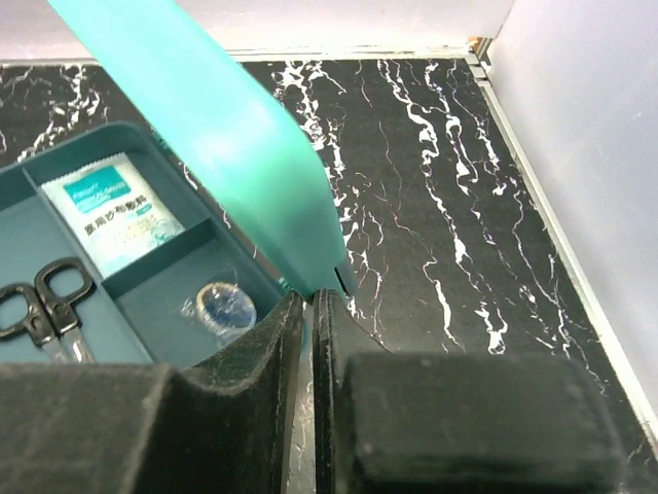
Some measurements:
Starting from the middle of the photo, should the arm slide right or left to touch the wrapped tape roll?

left

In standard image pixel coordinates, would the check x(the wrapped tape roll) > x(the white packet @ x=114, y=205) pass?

yes

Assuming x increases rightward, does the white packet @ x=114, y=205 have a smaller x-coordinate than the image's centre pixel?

yes

